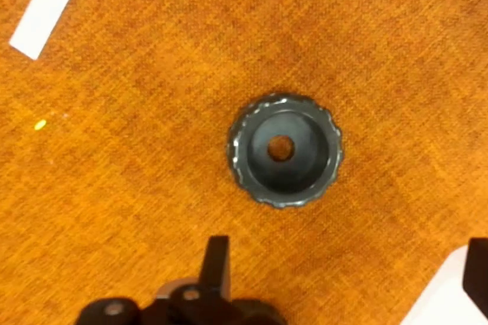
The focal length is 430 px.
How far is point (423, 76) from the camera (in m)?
0.25
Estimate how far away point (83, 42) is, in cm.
21.7
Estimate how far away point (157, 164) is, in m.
0.24
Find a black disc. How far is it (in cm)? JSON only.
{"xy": [240, 153], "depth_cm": 23.2}
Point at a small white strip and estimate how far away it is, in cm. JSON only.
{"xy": [39, 20], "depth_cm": 21.1}
